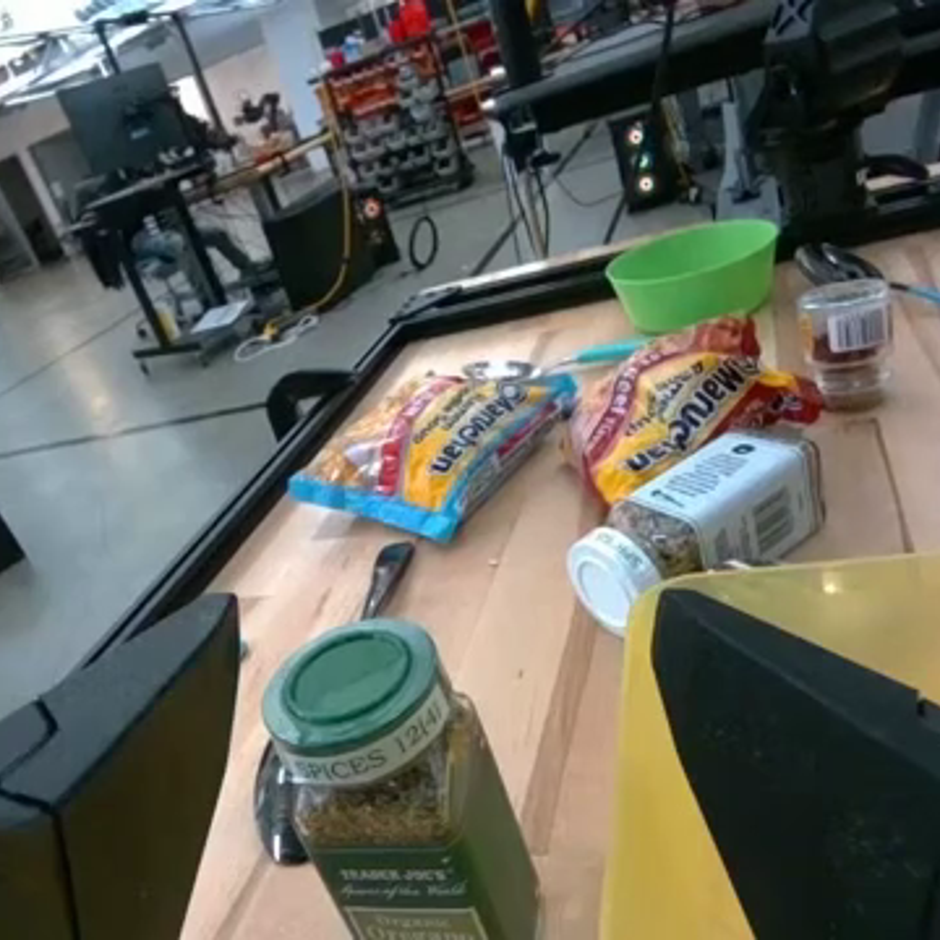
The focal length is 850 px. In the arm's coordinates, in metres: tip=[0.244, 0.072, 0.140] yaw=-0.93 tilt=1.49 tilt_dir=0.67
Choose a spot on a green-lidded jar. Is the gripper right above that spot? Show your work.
Green-lidded jar: pixel (406, 823)
Spot straight below the gripper: below the image
Error right in the image ≈ -0.035 m
Error up in the image ≈ 0.057 m
Image right, in the arm's axes = (cos(yaw), sin(yaw)) = (cos(-0.93), sin(-0.93)) = (0.598, -0.802)
Image up, in the arm's axes = (-sin(yaw), cos(yaw)) = (0.802, 0.598)
Move = error right × image right + error up × image up = -0.035 × (0.598, -0.802) + 0.057 × (0.802, 0.598) = (0.025, 0.062) m
Target = tip + move = (0.244, 0.072) + (0.025, 0.062) = (0.269, 0.134) m
Distance to move = √(0.025² + 0.062²) = 0.067 m
Lined up (within 0.02 m)? 0.067 ≥ 0.02, so no
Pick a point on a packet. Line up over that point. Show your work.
Packet: pixel (690, 390)
Spot straight below the gripper: below the image
Error right in the image ≈ 0.106 m
Error up in the image ≈ 0.279 m
Image right, in the arm's axes = (cos(yaw), sin(yaw)) = (cos(-0.93), sin(-0.93)) = (0.598, -0.802)
Image up, in the arm's axes = (-sin(yaw), cos(yaw)) = (0.802, 0.598)
Move = error right × image right + error up × image up = 0.106 × (0.598, -0.802) + 0.279 × (0.802, 0.598) = (0.287, 0.082) m
Target = tip + move = (0.244, 0.072) + (0.287, 0.082) = (0.531, 0.154) m
Distance to move = √(0.287² + 0.082²) = 0.298 m
Already lined up (within 0.02 m)? 0.298 ≥ 0.02, so no
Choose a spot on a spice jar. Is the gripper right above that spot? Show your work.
Spice jar: pixel (732, 507)
Spot straight below the gripper: below the image
Error right in the image ≈ 0.092 m
Error up in the image ≈ 0.201 m
Image right, in the arm's axes = (cos(yaw), sin(yaw)) = (cos(-0.93), sin(-0.93)) = (0.598, -0.802)
Image up, in the arm's axes = (-sin(yaw), cos(yaw)) = (0.802, 0.598)
Move = error right × image right + error up × image up = 0.092 × (0.598, -0.802) + 0.201 × (0.802, 0.598) = (0.216, 0.046) m
Target = tip + move = (0.244, 0.072) + (0.216, 0.046) = (0.460, 0.118) m
Distance to move = √(0.216² + 0.046²) = 0.221 m
Lined up (within 0.02 m)? 0.221 ≥ 0.02, so no
